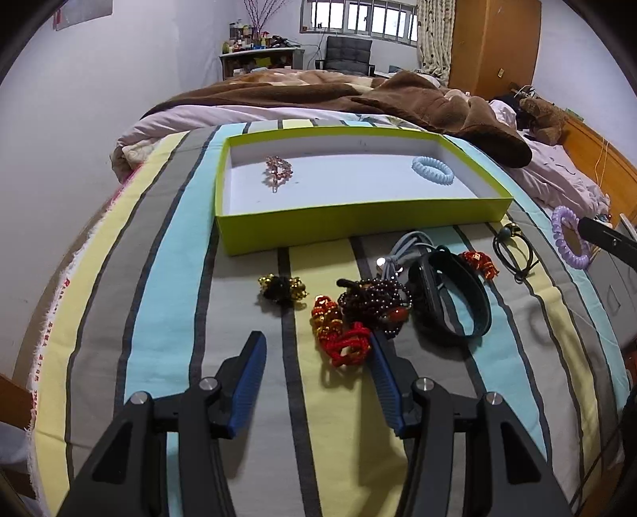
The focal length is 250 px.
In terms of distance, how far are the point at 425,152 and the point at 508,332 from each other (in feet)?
0.853

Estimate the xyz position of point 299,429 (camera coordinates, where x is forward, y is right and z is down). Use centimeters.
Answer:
(9.3, -0.8, 7.8)

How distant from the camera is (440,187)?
0.791 feet

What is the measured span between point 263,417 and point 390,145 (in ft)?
1.024

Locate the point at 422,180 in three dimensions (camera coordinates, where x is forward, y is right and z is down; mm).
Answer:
(246, 115, -88)

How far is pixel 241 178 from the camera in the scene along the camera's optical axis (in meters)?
0.227

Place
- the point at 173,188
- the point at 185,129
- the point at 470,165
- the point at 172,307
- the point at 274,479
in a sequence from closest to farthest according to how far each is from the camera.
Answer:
the point at 274,479 → the point at 172,307 → the point at 173,188 → the point at 470,165 → the point at 185,129

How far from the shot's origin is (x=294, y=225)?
0.154 metres

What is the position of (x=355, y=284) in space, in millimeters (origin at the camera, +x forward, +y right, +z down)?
(131, 20, 14)

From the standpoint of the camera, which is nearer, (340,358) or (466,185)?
(340,358)

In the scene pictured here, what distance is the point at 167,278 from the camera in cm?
14.4

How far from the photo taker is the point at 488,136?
441 millimetres

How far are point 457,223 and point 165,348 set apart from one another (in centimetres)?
24.5

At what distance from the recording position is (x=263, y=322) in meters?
0.130

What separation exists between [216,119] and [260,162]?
37.9 centimetres

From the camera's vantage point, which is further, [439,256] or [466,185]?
[466,185]

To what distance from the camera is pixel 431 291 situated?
0.414 ft

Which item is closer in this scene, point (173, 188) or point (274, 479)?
point (274, 479)

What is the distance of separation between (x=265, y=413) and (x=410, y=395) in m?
0.068

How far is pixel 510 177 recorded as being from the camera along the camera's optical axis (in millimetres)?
294

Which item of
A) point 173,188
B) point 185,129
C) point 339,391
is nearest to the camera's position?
point 339,391

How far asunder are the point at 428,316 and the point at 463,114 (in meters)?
0.665

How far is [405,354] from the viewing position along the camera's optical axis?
4.74 inches
